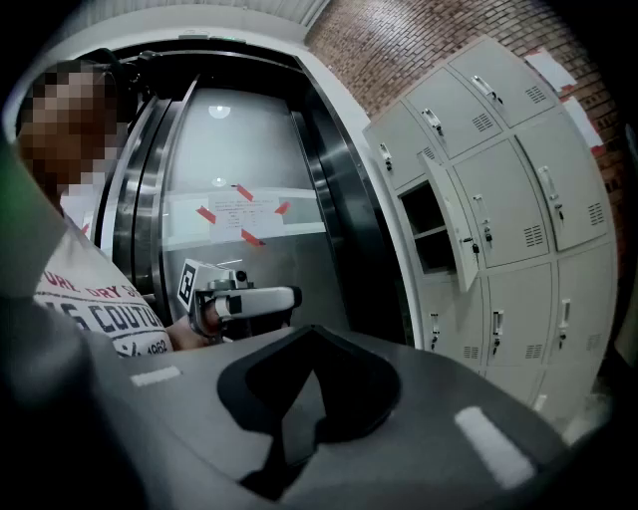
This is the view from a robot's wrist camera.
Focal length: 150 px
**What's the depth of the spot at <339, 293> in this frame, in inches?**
28.2 in

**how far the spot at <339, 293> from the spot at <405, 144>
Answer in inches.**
31.6 in

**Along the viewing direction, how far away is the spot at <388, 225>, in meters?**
0.671 m

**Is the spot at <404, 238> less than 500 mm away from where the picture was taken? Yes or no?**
No

